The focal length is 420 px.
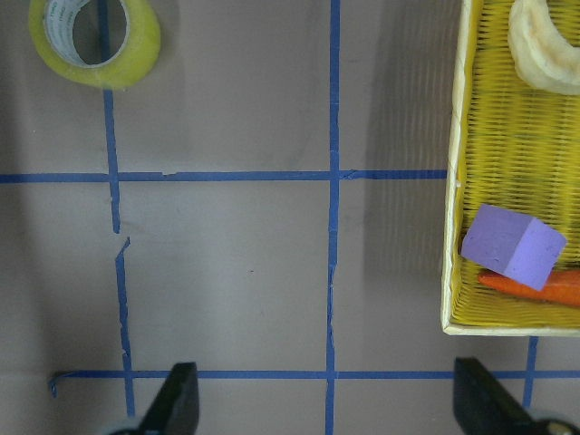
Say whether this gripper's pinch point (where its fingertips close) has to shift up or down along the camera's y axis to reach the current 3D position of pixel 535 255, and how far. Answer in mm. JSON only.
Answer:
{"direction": "up", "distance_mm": 24}

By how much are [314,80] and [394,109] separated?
9.1 centimetres

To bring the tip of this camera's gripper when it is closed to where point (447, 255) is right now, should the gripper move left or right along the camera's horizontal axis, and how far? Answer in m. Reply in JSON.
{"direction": "right", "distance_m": 0.134}

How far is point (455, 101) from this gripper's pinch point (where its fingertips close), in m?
0.305

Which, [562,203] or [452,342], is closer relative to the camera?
[562,203]

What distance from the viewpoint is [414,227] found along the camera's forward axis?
466 mm

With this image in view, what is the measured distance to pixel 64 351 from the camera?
1.636 ft

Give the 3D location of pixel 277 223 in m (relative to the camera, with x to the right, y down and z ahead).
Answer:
(-0.015, 0.005, 0.468)

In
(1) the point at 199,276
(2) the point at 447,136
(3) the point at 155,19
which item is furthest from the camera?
(1) the point at 199,276

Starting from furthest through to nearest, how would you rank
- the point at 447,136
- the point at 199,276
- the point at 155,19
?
the point at 199,276
the point at 447,136
the point at 155,19

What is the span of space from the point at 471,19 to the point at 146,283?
427mm

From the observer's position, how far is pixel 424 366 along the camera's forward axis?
0.492m

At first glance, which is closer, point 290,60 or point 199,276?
point 290,60

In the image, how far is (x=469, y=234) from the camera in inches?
16.77

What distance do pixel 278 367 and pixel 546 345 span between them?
31.2cm

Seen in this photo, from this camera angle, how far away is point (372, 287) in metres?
0.478

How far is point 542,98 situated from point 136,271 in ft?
1.567

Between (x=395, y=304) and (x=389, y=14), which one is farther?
(x=395, y=304)

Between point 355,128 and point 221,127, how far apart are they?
0.144 meters

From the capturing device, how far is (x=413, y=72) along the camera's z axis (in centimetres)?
44.0

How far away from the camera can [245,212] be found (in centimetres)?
46.7

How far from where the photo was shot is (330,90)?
0.444 meters

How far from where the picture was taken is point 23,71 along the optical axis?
44.9 cm

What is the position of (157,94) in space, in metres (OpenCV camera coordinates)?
(-0.143, -0.133, 0.449)

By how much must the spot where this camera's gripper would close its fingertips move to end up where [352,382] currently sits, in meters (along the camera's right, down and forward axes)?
(0.061, 0.136, 0.336)

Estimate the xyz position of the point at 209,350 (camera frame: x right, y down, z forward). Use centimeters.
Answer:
(-9.5, 15.4, 49.4)

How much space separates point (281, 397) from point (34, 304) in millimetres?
310
